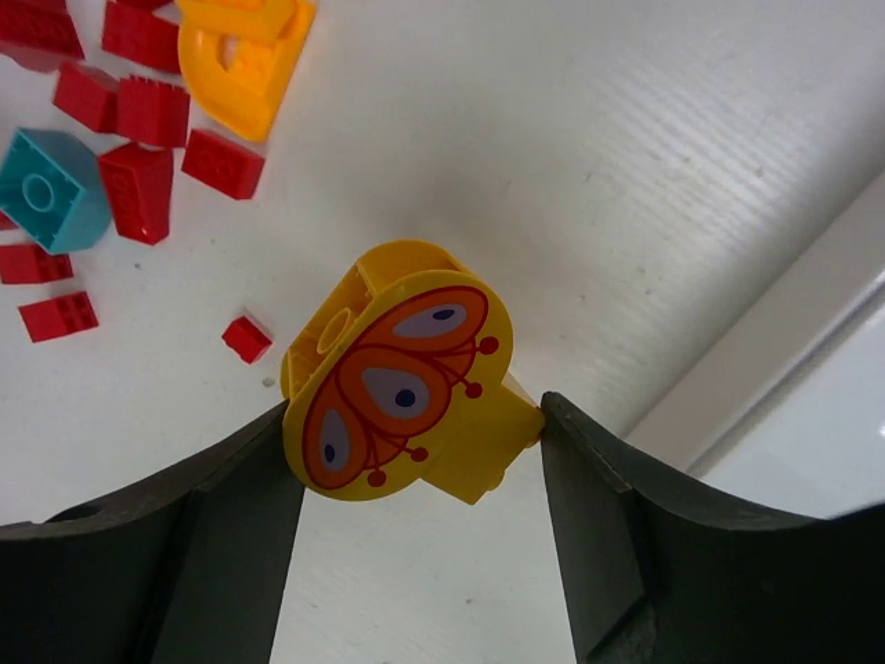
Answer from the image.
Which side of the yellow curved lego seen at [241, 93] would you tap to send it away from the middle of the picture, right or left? Right.
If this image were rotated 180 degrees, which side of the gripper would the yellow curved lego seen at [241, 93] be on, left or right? Right.
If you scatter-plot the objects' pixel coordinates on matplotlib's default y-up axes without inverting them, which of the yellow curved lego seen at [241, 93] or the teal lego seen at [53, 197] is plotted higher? The teal lego.
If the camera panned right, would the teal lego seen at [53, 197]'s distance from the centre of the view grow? Yes.
